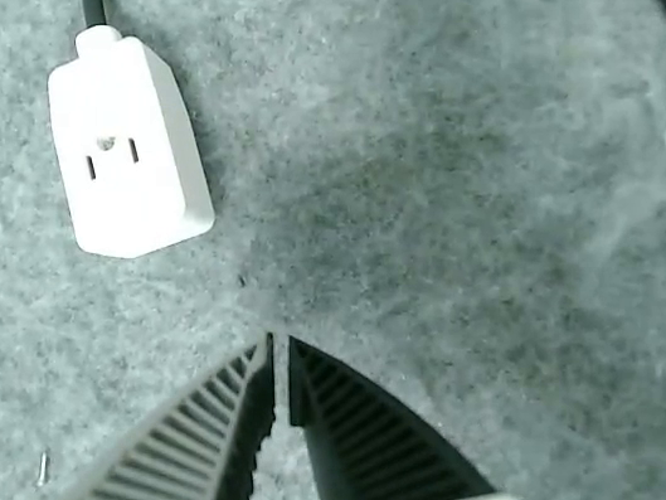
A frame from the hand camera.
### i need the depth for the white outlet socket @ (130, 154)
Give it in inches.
I'd estimate 5.3 in.

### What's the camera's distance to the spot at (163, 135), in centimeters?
The camera is 13.4 cm from the spot at (163, 135).

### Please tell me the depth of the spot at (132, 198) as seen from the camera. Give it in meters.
0.133 m, roughly.

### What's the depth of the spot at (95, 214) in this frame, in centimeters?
Close to 13.5 cm.

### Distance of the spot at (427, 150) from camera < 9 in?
Yes.

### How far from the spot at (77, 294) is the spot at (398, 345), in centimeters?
~9.2 cm

